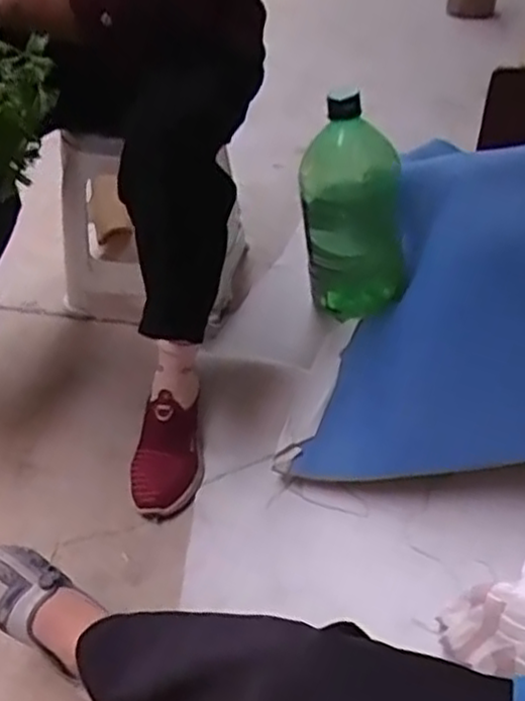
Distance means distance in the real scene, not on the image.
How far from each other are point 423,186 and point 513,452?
55.9 centimetres

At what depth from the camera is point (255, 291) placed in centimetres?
146.8

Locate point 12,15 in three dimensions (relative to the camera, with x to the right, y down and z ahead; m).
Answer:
(-0.292, -0.386, 0.918)

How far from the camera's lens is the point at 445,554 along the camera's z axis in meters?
0.924

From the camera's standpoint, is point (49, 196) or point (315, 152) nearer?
point (315, 152)

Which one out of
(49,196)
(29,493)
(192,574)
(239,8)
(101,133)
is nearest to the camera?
(192,574)

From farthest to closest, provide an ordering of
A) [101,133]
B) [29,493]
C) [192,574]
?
1. [101,133]
2. [29,493]
3. [192,574]

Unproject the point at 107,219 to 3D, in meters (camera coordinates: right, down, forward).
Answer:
(-0.305, -0.252, 1.510)

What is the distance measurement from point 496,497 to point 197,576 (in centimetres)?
39.5

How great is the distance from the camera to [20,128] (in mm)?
837

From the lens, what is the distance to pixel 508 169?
122.8 centimetres

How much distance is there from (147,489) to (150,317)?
0.226m

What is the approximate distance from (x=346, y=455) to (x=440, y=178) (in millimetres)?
565

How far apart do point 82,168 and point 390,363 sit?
636mm

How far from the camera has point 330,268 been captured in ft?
4.316

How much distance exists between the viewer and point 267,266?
1511mm

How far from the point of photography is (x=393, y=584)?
894 mm

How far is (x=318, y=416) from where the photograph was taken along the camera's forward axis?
1.191 meters

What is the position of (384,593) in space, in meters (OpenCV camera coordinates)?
(0.147, 0.293, 0.885)

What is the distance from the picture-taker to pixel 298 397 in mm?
1176

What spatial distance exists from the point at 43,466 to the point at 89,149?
0.528 metres

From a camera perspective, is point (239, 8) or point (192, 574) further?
point (239, 8)
